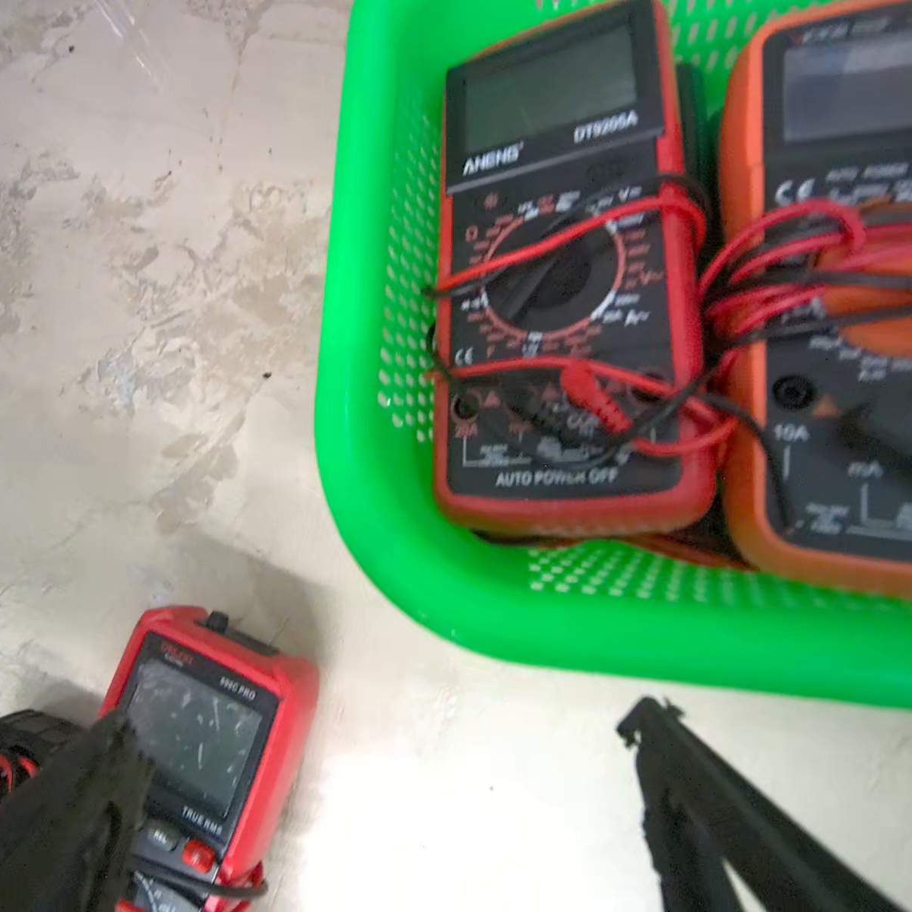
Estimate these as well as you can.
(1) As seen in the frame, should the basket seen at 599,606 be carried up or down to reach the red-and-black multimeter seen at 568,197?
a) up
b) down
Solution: a
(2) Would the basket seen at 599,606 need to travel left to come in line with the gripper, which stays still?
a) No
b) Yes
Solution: b
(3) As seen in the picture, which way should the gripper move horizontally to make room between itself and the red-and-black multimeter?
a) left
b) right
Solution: a
